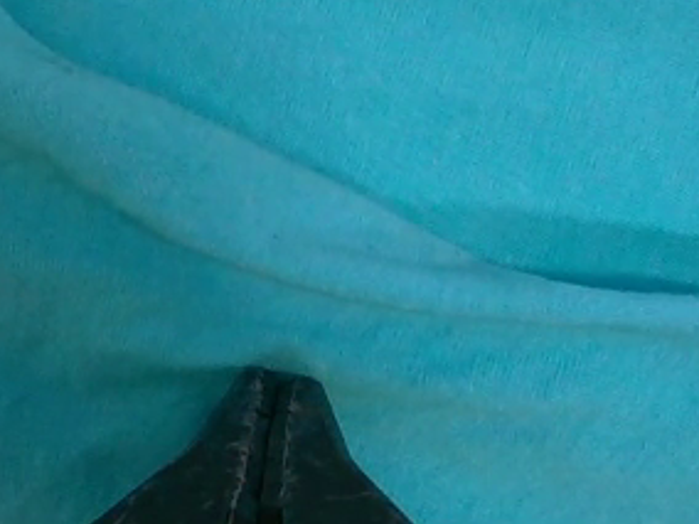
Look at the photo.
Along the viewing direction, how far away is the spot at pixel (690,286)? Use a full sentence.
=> Seen from the camera, the spot at pixel (690,286) lies at a depth of 15 centimeters.
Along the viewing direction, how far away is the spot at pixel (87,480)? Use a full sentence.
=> Seen from the camera, the spot at pixel (87,480) lies at a depth of 14 centimeters.
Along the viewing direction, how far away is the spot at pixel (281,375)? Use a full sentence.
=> Seen from the camera, the spot at pixel (281,375) lies at a depth of 14 centimeters.
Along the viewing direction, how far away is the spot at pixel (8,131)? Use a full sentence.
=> Seen from the camera, the spot at pixel (8,131) lies at a depth of 13 centimeters.
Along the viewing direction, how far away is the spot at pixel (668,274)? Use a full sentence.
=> Seen from the camera, the spot at pixel (668,274) lies at a depth of 15 centimeters.
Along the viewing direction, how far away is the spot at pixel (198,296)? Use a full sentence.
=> Seen from the camera, the spot at pixel (198,296) lies at a depth of 14 centimeters.
